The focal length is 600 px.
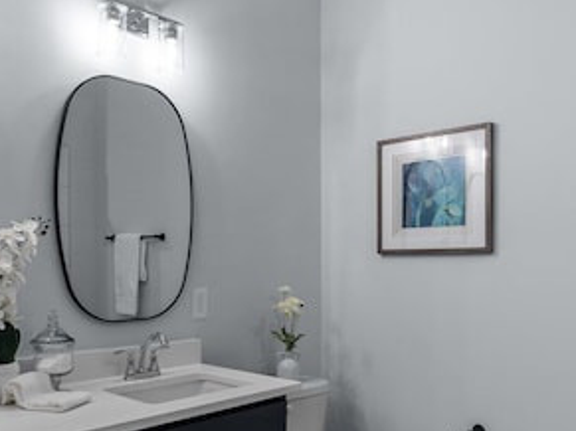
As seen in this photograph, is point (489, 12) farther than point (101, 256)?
Yes

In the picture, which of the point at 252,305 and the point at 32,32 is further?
the point at 252,305

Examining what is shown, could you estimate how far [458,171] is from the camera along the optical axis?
8.79 feet

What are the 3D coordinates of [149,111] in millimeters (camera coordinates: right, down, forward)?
(-546, -399, 2385)

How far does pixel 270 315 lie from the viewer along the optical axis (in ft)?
9.26

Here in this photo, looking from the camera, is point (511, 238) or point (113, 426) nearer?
point (113, 426)

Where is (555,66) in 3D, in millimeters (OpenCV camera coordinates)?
(1022, -564, 2463)

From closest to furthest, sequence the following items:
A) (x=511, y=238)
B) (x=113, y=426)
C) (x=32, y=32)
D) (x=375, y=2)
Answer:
(x=113, y=426) → (x=32, y=32) → (x=511, y=238) → (x=375, y=2)

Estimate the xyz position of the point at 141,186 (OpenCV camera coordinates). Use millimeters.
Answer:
(-570, -106, 2331)

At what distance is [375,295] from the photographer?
2.91m

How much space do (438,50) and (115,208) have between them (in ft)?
5.16

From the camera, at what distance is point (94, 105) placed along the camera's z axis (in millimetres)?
2182

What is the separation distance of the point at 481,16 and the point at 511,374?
1490mm

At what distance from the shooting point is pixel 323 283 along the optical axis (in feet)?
10.3

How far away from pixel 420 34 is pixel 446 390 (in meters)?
1.59

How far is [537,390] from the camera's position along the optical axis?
239 centimetres

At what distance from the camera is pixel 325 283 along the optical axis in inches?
123

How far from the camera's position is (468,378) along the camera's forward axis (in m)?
2.58

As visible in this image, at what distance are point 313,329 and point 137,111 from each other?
1.40 meters

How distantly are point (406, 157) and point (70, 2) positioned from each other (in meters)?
1.55

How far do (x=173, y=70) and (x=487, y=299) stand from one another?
1.60 metres

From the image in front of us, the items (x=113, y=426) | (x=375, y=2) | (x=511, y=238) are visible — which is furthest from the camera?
(x=375, y=2)

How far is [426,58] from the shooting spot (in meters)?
2.82
